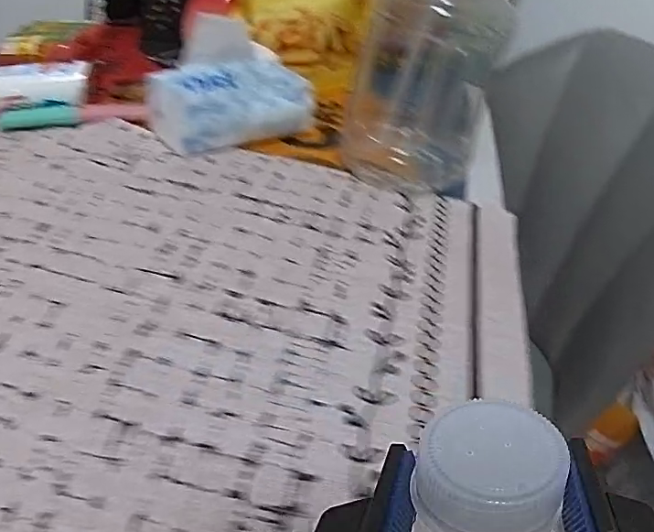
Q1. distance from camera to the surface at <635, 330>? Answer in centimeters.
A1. 55.2 cm

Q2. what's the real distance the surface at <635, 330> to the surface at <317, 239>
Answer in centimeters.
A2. 38.8 cm

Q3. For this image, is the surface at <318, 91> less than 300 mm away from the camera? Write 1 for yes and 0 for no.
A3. 0

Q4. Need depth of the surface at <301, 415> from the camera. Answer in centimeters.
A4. 27.2 cm

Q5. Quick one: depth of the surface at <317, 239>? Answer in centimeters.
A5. 39.7 cm

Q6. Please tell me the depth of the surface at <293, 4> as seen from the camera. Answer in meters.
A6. 0.577 m

